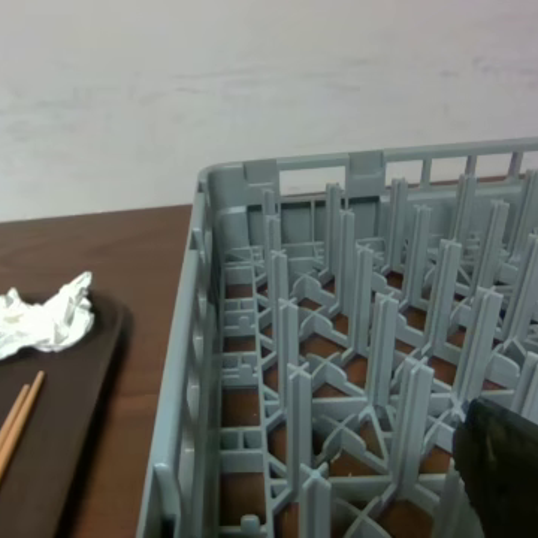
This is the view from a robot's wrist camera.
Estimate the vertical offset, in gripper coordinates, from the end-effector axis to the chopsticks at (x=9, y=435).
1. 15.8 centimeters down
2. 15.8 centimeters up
1.
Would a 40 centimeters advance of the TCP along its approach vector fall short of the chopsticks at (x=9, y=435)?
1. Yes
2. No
2.
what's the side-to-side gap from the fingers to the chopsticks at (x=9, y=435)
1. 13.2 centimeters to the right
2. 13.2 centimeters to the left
2.
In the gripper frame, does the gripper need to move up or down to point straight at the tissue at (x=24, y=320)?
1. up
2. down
2.
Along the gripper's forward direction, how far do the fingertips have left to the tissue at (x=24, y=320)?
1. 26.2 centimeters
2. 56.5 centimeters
1.
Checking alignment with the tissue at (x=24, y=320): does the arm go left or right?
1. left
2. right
1.
